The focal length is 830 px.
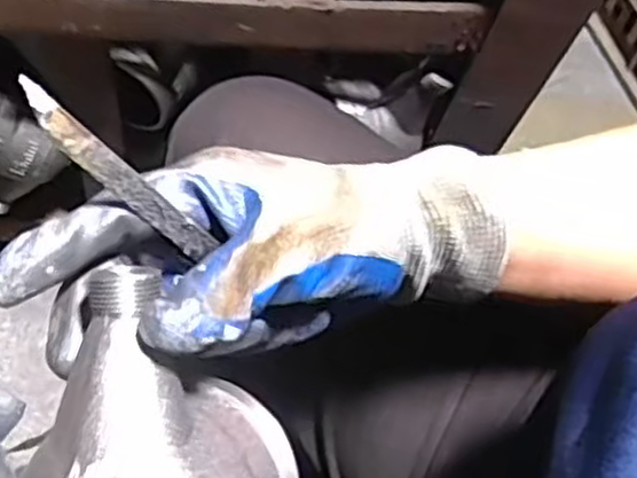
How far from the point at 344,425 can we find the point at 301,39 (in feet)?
0.743

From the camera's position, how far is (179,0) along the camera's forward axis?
0.469 metres

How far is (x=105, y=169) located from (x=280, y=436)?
12.2 cm

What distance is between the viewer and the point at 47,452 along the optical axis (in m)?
0.277

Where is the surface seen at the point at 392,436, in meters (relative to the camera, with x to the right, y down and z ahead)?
(0.037, 0.104, 0.458)

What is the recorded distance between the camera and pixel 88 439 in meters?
0.262

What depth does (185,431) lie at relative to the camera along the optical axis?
274mm

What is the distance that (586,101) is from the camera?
1.077 metres

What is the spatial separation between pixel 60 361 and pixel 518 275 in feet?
0.610

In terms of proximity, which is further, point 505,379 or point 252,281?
point 505,379

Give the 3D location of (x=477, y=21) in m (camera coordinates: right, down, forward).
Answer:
(0.087, -0.125, 0.496)

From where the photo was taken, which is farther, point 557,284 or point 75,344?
point 557,284

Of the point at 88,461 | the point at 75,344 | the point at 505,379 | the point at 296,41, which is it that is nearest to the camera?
the point at 88,461

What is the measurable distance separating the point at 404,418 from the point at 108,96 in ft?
0.979

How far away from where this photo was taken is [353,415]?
18.50 inches

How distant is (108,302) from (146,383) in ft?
0.098

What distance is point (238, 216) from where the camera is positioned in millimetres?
303

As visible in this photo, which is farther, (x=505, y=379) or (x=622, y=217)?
(x=505, y=379)

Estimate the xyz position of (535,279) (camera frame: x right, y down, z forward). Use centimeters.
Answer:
(8.5, 1.6, 35.9)

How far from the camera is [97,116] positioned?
1.958ft

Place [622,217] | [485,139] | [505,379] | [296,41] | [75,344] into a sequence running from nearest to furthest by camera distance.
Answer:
[75,344] → [622,217] → [505,379] → [296,41] → [485,139]

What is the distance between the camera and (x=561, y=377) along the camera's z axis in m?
0.450

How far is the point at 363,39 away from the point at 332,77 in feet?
0.270
